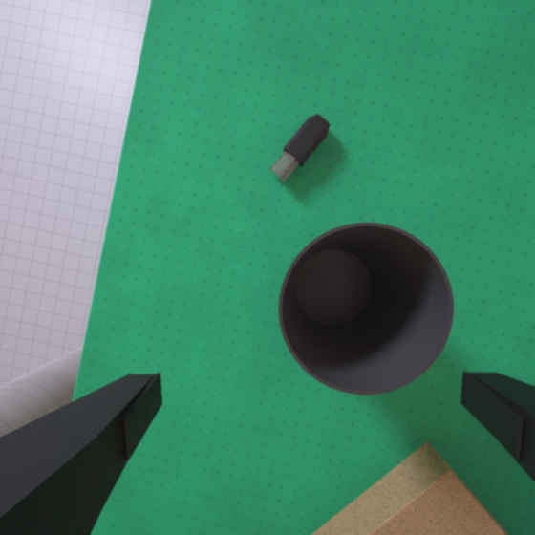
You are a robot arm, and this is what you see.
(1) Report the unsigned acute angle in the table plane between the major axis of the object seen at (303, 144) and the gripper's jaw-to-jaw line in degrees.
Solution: 49°
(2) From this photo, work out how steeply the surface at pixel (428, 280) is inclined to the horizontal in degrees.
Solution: 84°
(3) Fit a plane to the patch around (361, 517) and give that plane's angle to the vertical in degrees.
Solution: 0°
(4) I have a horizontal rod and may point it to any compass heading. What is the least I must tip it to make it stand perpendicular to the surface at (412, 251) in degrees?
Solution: 6°
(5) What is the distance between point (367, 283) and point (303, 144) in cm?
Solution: 9.9 centimeters
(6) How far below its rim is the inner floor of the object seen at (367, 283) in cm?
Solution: 8.6 centimeters
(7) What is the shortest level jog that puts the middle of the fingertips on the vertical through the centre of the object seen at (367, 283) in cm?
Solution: 3.2 centimeters
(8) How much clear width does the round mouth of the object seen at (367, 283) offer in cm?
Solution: 7.1 centimeters
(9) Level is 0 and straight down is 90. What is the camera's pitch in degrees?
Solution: 87°
